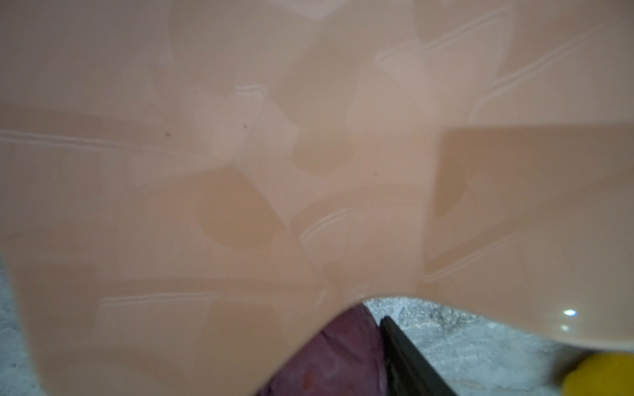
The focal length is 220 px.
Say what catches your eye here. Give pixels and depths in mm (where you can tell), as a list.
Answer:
- bowl (309,172)
- purple fruit (329,360): 67 mm

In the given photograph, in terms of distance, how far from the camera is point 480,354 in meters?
0.14

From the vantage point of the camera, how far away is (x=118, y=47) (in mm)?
61

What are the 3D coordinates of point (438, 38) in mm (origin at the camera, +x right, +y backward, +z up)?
(41, -71, 50)

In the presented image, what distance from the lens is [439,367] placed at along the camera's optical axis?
135 millimetres

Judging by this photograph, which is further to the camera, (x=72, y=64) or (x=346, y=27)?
(x=346, y=27)

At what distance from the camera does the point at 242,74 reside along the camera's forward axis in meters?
0.07

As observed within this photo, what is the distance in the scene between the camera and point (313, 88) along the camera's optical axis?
0.243 ft

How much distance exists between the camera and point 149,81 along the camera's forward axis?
6.3 centimetres

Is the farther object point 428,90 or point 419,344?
point 419,344

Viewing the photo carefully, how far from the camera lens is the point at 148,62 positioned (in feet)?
0.21

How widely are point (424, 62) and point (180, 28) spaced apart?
77mm

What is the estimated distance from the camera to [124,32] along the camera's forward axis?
6.3 cm

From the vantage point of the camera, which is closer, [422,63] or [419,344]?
[422,63]

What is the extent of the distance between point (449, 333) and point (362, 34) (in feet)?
0.49

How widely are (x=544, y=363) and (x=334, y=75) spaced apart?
0.21 metres

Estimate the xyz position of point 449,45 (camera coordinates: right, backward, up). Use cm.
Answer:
(4.4, -7.0, 4.7)
